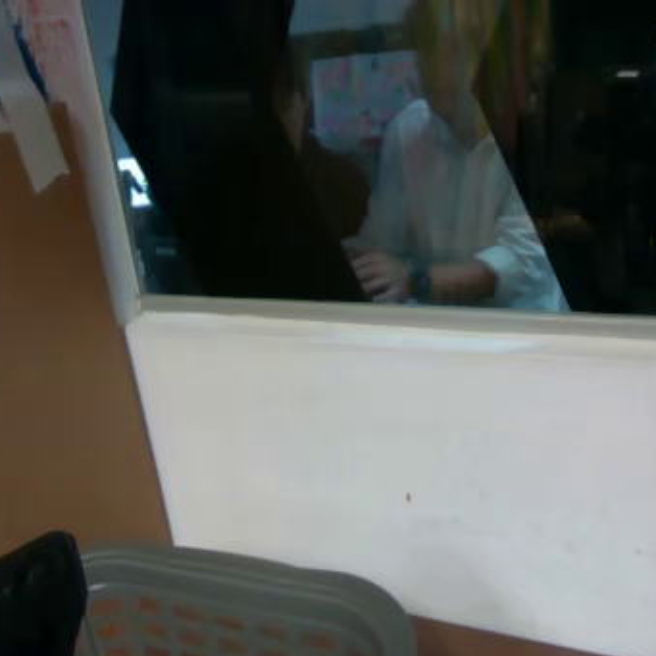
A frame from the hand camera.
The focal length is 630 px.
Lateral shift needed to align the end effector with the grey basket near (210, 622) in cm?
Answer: Looks like 12 cm to the left.
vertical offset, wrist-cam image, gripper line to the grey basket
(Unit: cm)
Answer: Moving 31 cm down aligns it.
